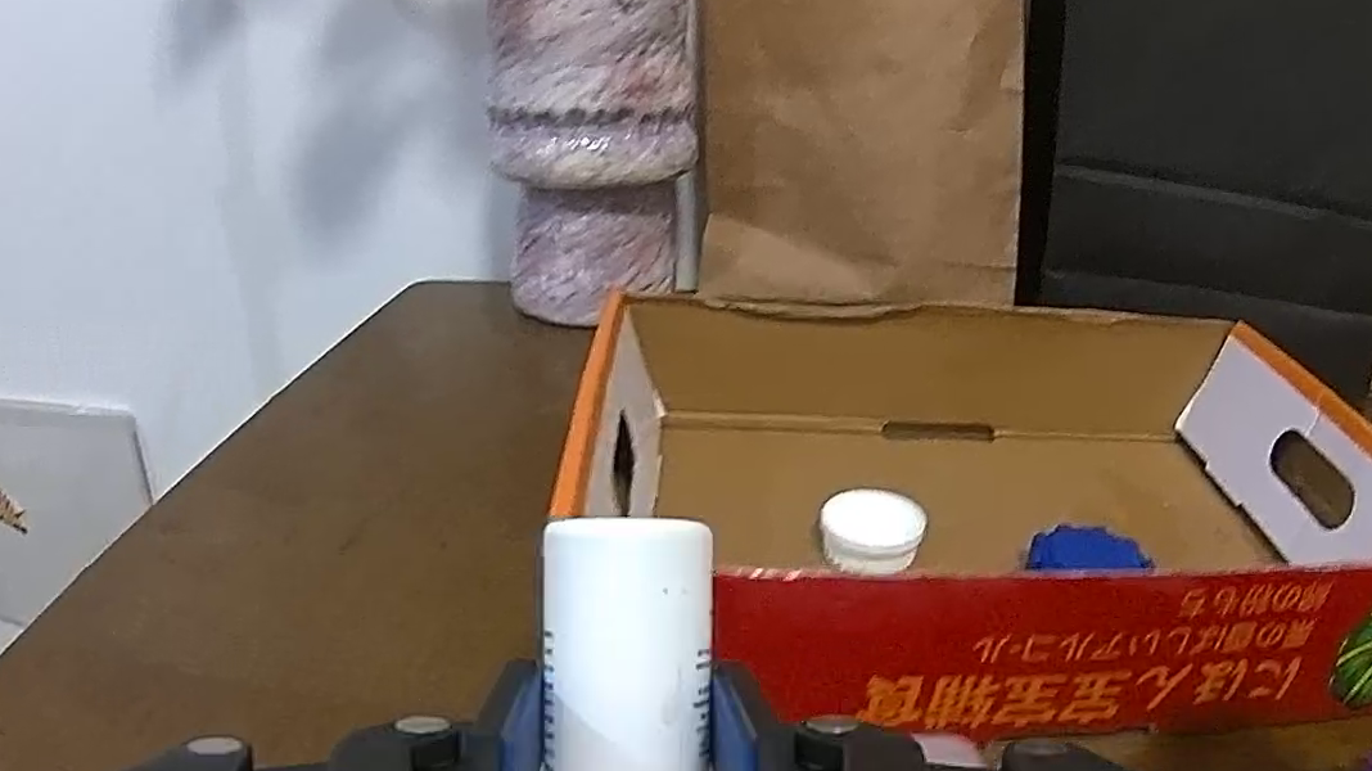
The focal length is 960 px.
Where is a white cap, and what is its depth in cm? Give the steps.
Location: (871, 530)
Opposite edges: (818, 531), (925, 531)
Size in the image = 925 - 818 = 107 px
Real size ~ 4.3 cm
Depth = focal length * real size / size in the image = 960 * 4.3 / 107 = 38.6 cm
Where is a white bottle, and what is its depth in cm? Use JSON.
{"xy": [627, 697], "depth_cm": 13.8}
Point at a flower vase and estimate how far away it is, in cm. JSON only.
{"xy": [591, 131], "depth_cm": 54.5}
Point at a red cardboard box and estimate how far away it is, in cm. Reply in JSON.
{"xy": [1061, 652], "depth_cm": 25.5}
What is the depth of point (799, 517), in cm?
40.6
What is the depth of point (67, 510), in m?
0.94
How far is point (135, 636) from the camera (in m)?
0.33
